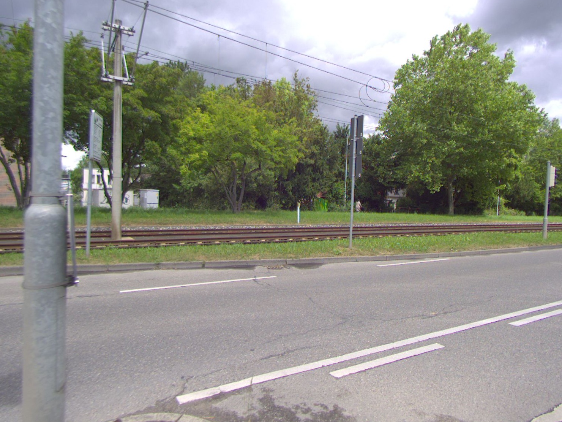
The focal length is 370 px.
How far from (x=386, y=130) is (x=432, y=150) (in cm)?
798

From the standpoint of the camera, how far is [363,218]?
24736mm

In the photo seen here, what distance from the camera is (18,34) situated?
4.73ft

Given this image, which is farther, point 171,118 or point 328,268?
point 171,118

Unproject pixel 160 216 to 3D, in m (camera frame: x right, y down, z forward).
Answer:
(-5.98, 0.29, 18.60)

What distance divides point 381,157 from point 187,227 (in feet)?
89.8

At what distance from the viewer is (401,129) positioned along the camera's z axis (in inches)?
1525

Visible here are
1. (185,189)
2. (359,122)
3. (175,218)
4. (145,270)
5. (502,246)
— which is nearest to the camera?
(145,270)

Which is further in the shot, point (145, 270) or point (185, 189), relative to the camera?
point (185, 189)

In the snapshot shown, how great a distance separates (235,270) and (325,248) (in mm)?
3132

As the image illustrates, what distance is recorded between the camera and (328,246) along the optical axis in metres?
10.4

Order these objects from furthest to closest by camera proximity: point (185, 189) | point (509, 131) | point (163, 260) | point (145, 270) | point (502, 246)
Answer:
point (185, 189) → point (509, 131) → point (502, 246) → point (163, 260) → point (145, 270)

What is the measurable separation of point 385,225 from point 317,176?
49.5 feet

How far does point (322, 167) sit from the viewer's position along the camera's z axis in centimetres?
3653

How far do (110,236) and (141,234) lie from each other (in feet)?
4.02

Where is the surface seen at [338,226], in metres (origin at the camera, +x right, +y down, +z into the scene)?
(3.09, 0.81, 20.02)

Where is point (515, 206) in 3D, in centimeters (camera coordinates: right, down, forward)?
(4072, -79, 6474)

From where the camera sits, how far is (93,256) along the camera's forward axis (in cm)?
815

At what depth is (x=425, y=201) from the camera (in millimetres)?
46691

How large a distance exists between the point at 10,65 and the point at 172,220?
17.3 metres

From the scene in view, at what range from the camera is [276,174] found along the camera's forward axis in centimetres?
3722

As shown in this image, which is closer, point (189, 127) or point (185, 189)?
point (189, 127)

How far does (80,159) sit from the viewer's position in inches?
2544
